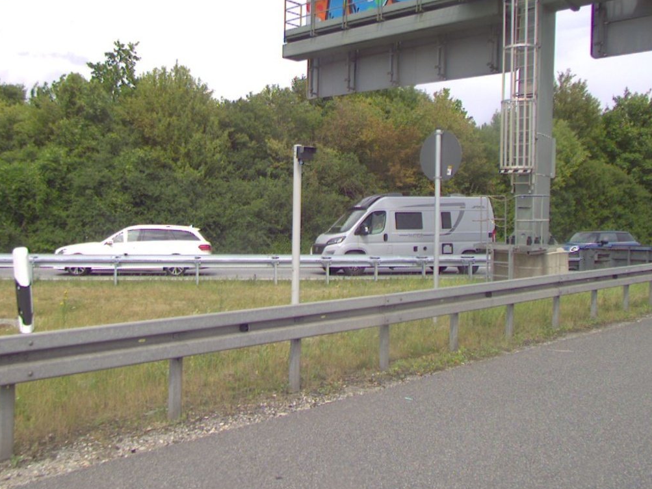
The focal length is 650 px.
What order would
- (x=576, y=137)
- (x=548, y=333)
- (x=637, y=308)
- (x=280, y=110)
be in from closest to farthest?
(x=548, y=333) < (x=637, y=308) < (x=280, y=110) < (x=576, y=137)

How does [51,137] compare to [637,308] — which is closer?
[637,308]

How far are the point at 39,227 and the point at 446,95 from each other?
21525 millimetres

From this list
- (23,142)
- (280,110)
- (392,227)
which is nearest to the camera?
(392,227)

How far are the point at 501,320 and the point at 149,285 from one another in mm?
8019

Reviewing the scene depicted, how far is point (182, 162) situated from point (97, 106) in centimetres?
496

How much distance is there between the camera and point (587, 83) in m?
40.1

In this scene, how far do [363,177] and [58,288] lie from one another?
20864mm

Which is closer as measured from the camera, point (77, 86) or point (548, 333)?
point (548, 333)

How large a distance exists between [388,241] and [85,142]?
15238mm

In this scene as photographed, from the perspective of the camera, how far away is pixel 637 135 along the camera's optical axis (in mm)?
39749

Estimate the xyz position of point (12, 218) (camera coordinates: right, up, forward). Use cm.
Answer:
(-1332, 102, 2597)

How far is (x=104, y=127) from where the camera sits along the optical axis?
2902 cm

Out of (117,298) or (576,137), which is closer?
(117,298)

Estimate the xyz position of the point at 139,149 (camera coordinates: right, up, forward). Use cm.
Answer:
(-814, 400, 2721)

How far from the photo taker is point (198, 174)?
27302 millimetres

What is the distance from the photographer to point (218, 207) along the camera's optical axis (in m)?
27.3

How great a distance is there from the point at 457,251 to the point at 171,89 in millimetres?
14702

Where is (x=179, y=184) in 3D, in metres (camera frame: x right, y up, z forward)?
(-6.36, 2.48, 27.18)

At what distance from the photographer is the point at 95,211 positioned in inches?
1024

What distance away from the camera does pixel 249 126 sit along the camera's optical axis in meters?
32.4

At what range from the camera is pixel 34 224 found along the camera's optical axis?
26.2m

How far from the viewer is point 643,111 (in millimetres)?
40558
